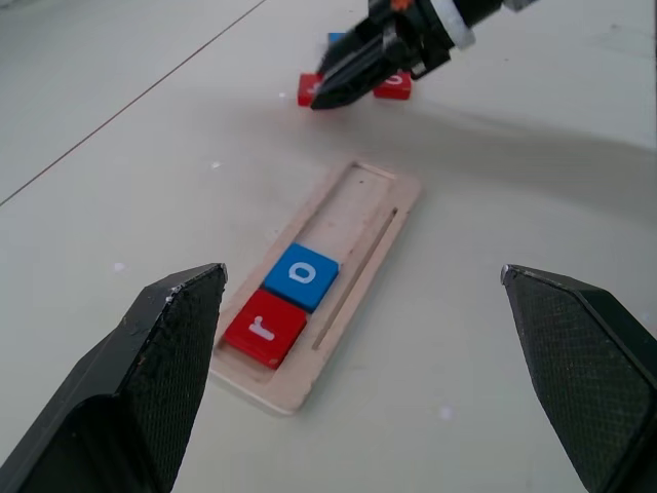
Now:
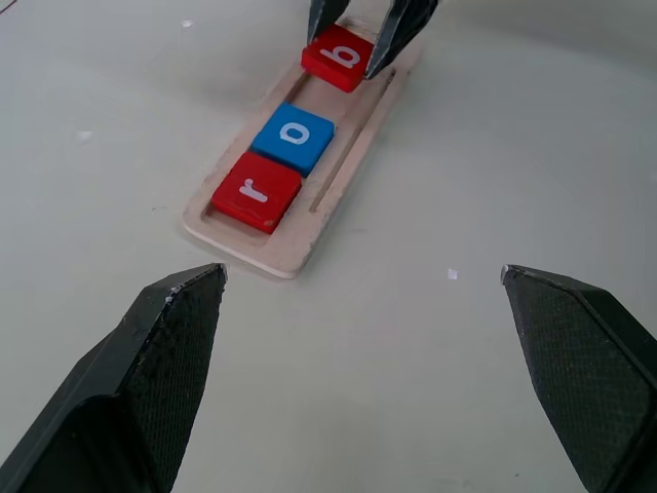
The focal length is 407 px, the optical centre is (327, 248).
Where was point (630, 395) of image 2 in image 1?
on the gripper
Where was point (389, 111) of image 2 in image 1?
[389, 250]
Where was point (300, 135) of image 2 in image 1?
[307, 274]
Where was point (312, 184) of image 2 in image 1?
[316, 322]
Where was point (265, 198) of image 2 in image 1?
[272, 336]
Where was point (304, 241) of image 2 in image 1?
[305, 379]
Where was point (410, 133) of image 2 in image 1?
[408, 270]
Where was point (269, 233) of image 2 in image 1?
[274, 369]
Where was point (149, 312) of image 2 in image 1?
on the gripper
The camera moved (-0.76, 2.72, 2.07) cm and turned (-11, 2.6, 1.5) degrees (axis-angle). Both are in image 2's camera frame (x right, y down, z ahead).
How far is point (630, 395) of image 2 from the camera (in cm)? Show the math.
Match in image 1: it moves with the camera, so can't triangulate
Depth ≈ 6.0 cm
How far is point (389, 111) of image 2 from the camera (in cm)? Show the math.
Match in image 1: (389, 250)
Lens distortion: small
With the camera's turn undone = (389, 250) rotated by (11, -2.6, -1.5) degrees = (370, 170)
Shift in y = 170 - 111 = 59 px
Pixels from centre = 170 - 248 = -78 px
Depth = (focal length * move down - pixels from centre * move ahead) / shift = (407 * 2.72 - (-78) * 2.07) / 59 = (1107.04 - (-161.46)) / 59 = 1268.5 / 59 = 21.5 cm
